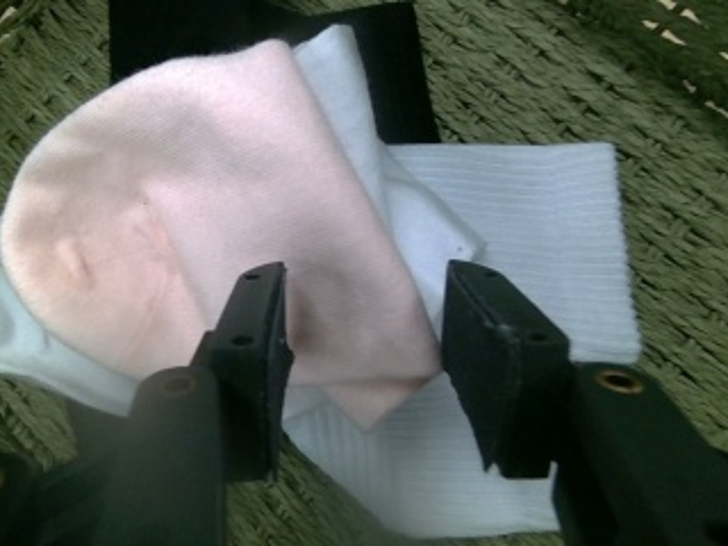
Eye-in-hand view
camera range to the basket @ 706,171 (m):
0.169
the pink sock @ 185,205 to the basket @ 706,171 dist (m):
0.163
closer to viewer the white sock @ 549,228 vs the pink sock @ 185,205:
pink sock
